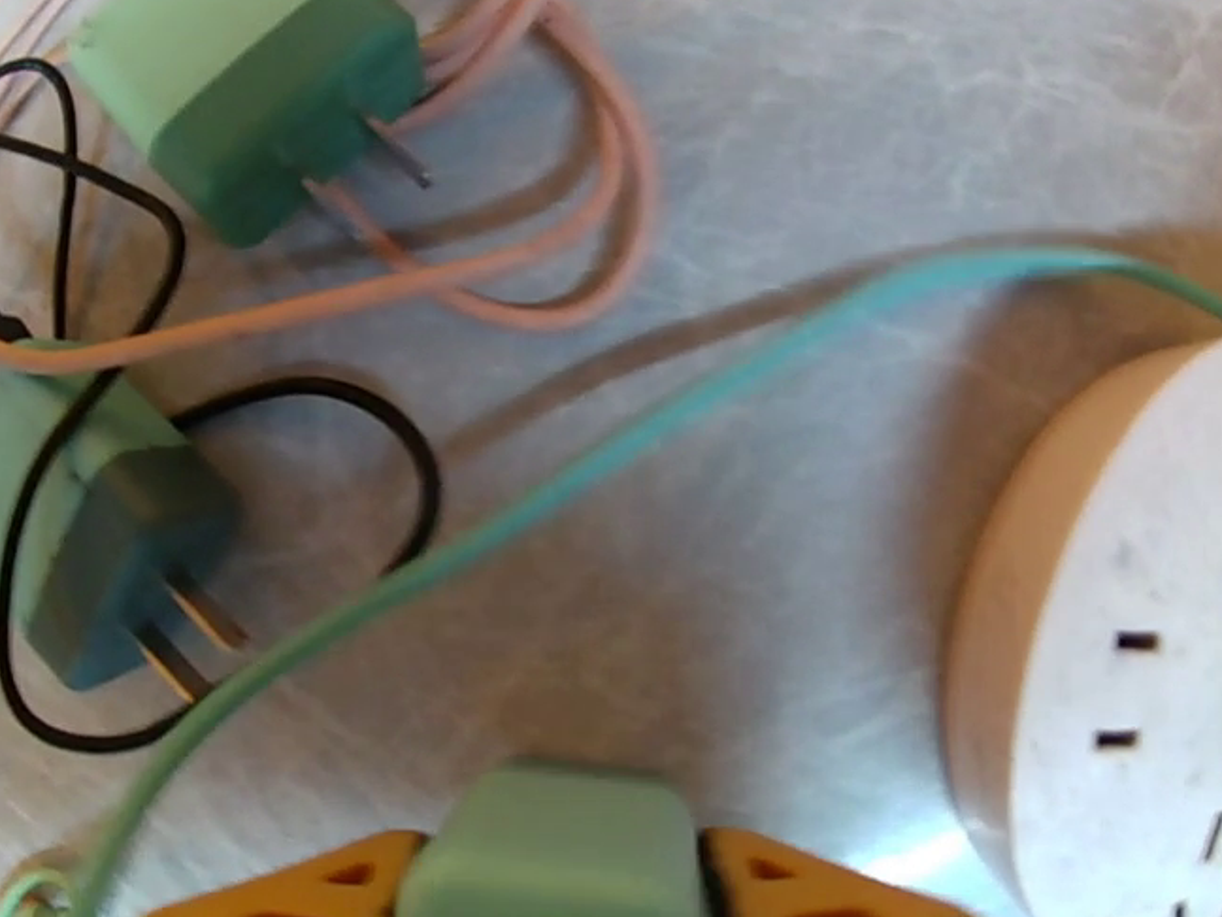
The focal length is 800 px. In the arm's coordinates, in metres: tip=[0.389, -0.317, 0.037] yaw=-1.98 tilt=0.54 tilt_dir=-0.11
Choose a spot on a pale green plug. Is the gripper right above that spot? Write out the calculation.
Pale green plug: pixel (547, 889)
Going straight down, the gripper lands at: (589, 777)
Gap right in the image ≈ 0.004 m
Gap up in the image ≈ 0.015 m, ignoring height (the point only appears below the landing spot because of the viewpoint)
Image right, in the arm's axes = (cos(yaw), sin(yaw)) = (cos(-1.98), sin(-1.98)) = (-0.398, -0.917)
Image up, in the arm's axes = (-sin(yaw), cos(yaw)) = (0.917, -0.398)
Move = gap right · image right + gap up · image up = 0.004 · (-0.398, -0.917) + 0.015 · (0.917, -0.398) = (0.012, -0.010) m
Target = tip + move = (0.389, -0.317) + (0.012, -0.010) = (0.401, -0.327) m
Distance to move = √(0.012² + (-0.010)²) = 0.016 m
Lined up (within 0.02 m)? 0.016 < 0.02, so yes
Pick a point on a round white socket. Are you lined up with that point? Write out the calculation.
Round white socket: pixel (1143, 665)
Going straight down, the gripper lands at: (589, 777)
Gap right in the image ≈ 0.073 m
Gap up in the image ≈ 0.022 m
Image right, in the arm's axes = (cos(yaw), sin(yaw)) = (cos(-1.98), sin(-1.98)) = (-0.398, -0.917)
Image up, in the arm's axes = (-sin(yaw), cos(yaw)) = (0.917, -0.398)
Move = gap right · image right + gap up · image up = 0.073 · (-0.398, -0.917) + 0.022 · (0.917, -0.398) = (-0.009, -0.076) m
Target = tip + move = (0.389, -0.317) + (-0.009, -0.076) = (0.380, -0.393) m
Distance to move = √((-0.009)² + (-0.076)²) = 0.077 m
Lined up (within 0.02 m)? 0.077 ≥ 0.02, so no
